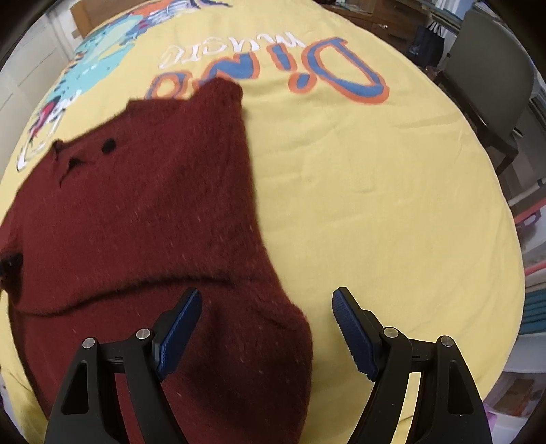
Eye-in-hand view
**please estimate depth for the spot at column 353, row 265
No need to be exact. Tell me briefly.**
About 6 inches.

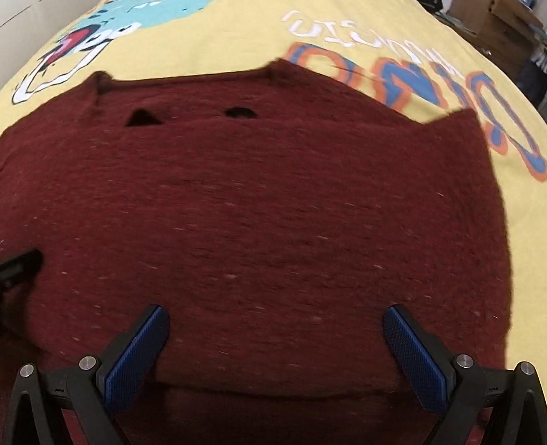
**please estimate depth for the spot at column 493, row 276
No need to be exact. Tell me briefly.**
About 4 inches.

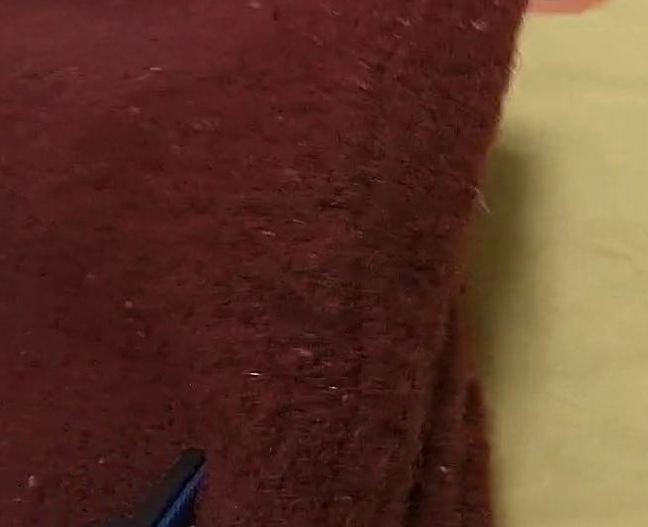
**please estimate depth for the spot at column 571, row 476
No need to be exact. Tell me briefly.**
About 5 inches.

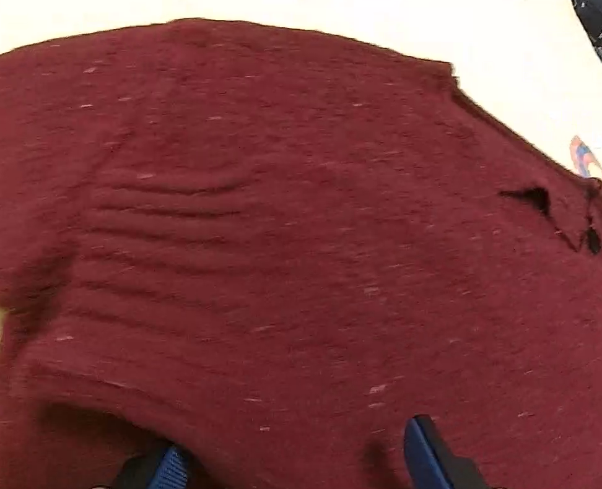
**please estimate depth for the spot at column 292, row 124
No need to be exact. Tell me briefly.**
About 6 inches.

